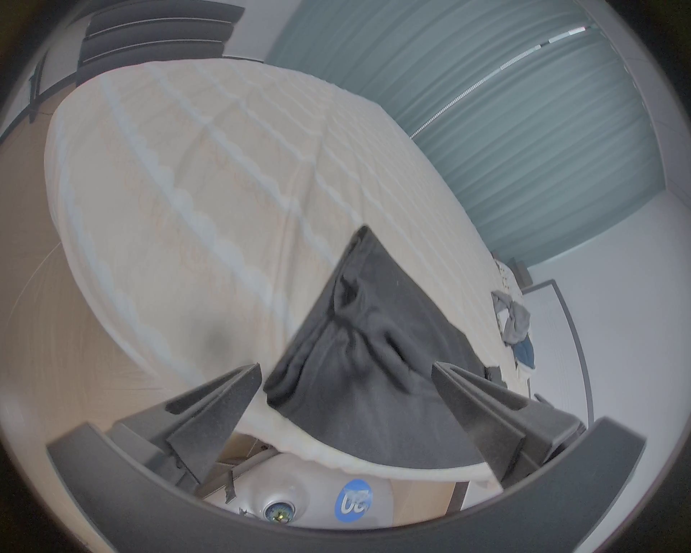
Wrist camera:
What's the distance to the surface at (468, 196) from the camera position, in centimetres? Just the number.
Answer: 130.0
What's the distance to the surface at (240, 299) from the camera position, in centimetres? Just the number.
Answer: 11.3
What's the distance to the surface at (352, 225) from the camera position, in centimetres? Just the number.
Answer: 22.1
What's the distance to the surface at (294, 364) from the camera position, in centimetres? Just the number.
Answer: 11.4
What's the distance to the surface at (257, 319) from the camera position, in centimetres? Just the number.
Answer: 11.6
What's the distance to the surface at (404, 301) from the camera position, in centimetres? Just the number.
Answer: 21.4
